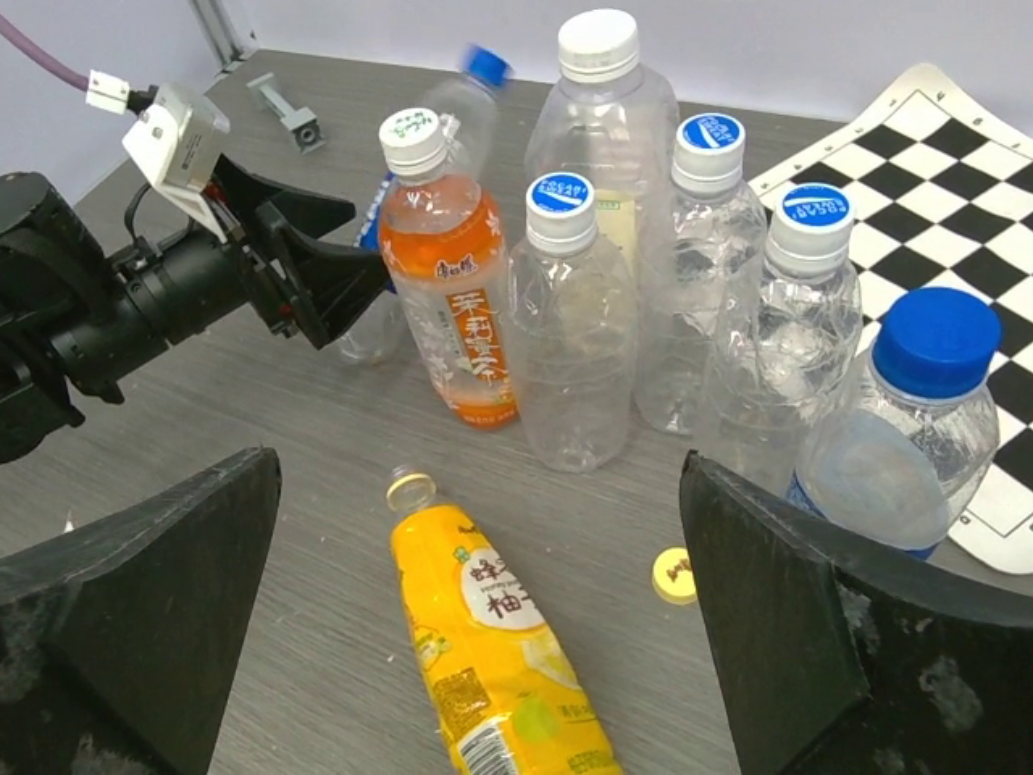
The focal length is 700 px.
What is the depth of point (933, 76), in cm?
58.2
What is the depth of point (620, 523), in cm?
42.9
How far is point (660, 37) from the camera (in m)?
0.67
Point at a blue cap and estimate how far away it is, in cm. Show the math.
Pixel: (938, 339)
Edge pixels: (920, 396), (953, 289)
Size in pixels = sqrt((953 - 920)^2 + (396 - 289)^2) = 112 px
Actual size: about 3.3 cm
Depth = focal length * actual size / size in pixels = 700 * 3.3 / 112 = 20.6 cm
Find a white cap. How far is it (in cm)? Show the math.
Pixel: (601, 49)
Edge pixels: (559, 46), (638, 46)
Size in pixels = 638 - 559 = 79 px
Actual size: about 3.8 cm
Depth = focal length * actual size / size in pixels = 700 * 3.8 / 79 = 33.7 cm
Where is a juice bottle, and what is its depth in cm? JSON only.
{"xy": [443, 242], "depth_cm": 35.1}
